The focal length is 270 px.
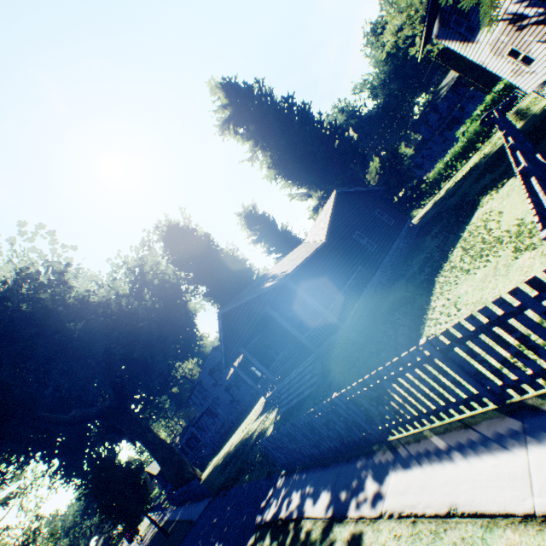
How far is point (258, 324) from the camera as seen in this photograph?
56.7 ft

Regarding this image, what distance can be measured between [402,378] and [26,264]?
105ft

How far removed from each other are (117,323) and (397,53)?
8454 centimetres

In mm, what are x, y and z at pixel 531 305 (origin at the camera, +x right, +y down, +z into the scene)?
(2862, 364, 3027)

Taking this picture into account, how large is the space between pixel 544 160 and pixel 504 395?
845cm

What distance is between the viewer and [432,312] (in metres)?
8.07

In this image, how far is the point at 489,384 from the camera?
12.2 feet

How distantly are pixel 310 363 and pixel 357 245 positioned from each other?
7838 millimetres

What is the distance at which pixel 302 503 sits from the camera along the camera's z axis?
6.32 meters

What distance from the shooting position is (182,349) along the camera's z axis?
98.0 feet

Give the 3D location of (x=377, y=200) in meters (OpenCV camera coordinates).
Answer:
(8.67, -5.98, 22.64)

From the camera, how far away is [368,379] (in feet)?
16.1

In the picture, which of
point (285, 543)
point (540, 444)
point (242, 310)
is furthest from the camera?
point (242, 310)

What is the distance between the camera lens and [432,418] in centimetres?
457

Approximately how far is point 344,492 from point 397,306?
26.0 ft

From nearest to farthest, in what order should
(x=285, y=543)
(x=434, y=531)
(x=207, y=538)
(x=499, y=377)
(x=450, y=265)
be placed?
(x=434, y=531)
(x=499, y=377)
(x=285, y=543)
(x=450, y=265)
(x=207, y=538)

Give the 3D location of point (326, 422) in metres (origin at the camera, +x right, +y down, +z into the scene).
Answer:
(1.23, 3.45, 6.30)

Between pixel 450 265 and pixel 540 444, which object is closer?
pixel 540 444

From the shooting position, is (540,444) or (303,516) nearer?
(540,444)

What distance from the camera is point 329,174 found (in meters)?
27.2

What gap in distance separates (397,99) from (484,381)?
300 ft

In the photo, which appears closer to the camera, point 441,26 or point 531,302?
point 531,302

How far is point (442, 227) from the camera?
15.2 metres
